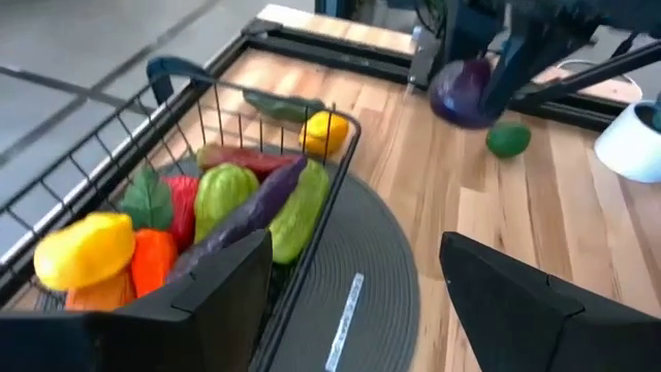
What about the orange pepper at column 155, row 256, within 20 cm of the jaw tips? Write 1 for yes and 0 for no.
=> 0
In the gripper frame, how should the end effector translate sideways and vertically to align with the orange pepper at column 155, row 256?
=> left: 16.1 cm; down: 9.5 cm
